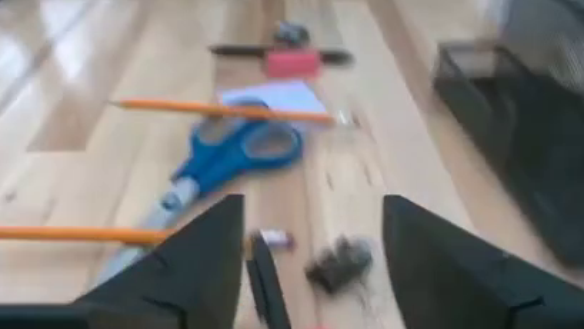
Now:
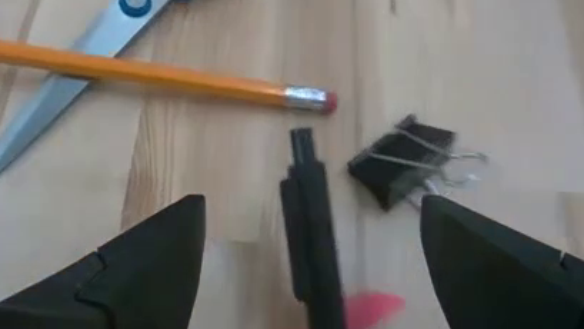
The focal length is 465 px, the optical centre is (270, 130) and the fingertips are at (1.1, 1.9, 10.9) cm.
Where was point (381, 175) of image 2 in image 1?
[326, 273]
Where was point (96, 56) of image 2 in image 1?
[149, 231]
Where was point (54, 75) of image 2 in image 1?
[125, 244]
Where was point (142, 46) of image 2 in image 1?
[175, 225]
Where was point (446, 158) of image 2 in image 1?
[368, 260]
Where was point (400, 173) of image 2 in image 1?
[336, 268]
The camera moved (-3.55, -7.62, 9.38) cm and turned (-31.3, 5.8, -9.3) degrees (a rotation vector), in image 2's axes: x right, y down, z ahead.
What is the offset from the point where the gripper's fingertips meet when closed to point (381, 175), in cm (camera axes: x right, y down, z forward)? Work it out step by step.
Same point in image 1: (326, 273)
Lens distortion: small
Without the rotation = (326, 273) rotated by (31.3, -5.8, 9.3) degrees = (275, 16)
Shift in y = 16 - 175 = -159 px
Pixels from centre = 16 - 130 = -114 px
Depth = (focal length × move down - pixels from centre × move ahead) / shift = (465 × (-7.62) - (-114) × 9.38) / (-159) = (-3543.3 - (-1069.32)) / (-159) = -2473.98 / (-159) = 15.6 cm
Right of the camera = (x - centre x) × depth / focal length = (381 - 270) × 15.6 / 465 = 3.7 cm
Down from the camera = (y - centre y) × depth / focal length = (175 - 130) × 15.6 / 465 = 1.5 cm
From the fingertips = (right, down, depth) - fingertips = (3.7, 1.5, 15.6) - (1.1, 1.9, 10.9) = (2.6, -0.4, 4.7) cm
Between the fingers? no
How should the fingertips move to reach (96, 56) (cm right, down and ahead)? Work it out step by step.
Same point in image 1: (149, 231)
Lens distortion: small
Without the rotation = (149, 231) rotated by (31.3, -5.8, 9.3) degrees = (95, -58)
Shift in y = -58 - 56 = -114 px
Pixels from centre = -58 - 130 = -188 px
Depth = (focal length × move down - pixels from centre × move ahead) / shift = (465 × (-7.62) - (-188) × 9.38) / (-114) = (-3543.3 - (-1763.44)) / (-114) = -1779.86 / (-114) = 15.6 cm
Right of the camera = (x - centre x) × depth / focal length = (96 - 270) × 15.6 / 465 = -5.8 cm
Down from the camera = (y - centre y) × depth / focal length = (56 - 130) × 15.6 / 465 = -2.5 cm
From the fingertips = (right, down, depth) - fingertips = (-5.8, -2.5, 15.6) - (1.1, 1.9, 10.9) = (-6.9, -4.4, 4.7) cm
Between the fingers? no
